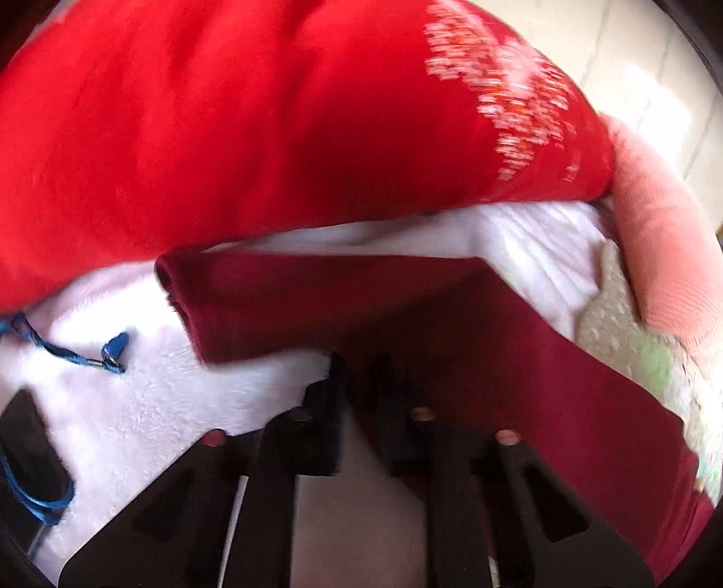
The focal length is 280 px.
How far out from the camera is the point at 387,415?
7.9cm

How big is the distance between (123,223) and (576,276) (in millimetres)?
306

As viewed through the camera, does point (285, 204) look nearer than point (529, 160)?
Yes

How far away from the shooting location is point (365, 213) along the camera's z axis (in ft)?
0.39

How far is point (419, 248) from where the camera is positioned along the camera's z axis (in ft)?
0.53

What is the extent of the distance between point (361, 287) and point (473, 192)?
85 millimetres

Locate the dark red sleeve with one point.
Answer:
[289,299]

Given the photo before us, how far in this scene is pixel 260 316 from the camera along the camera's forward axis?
0.10 meters

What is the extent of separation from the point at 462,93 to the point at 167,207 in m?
0.12

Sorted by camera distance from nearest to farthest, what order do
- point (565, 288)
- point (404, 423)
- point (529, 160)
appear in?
1. point (404, 423)
2. point (529, 160)
3. point (565, 288)

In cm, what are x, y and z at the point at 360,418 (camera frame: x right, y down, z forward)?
(0.1, 4.8, 10.2)

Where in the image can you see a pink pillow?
(664,253)

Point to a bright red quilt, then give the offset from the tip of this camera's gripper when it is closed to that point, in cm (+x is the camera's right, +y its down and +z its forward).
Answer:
[226, 127], offset (-3.6, -8.1, -7.0)

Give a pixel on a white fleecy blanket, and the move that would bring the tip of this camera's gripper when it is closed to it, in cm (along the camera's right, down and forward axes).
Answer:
(149, 407), offset (-9.0, 1.4, -4.2)

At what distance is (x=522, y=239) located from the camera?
0.630 feet

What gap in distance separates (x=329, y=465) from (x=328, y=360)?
2.03 inches

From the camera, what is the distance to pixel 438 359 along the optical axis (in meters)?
0.11

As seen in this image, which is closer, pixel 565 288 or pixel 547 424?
pixel 547 424

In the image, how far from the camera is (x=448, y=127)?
9.2cm

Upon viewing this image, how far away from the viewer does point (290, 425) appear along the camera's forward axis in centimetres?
7.2

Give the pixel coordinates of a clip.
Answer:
(77, 353)

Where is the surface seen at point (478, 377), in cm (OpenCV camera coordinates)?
(5.1, 3.4, 10.6)
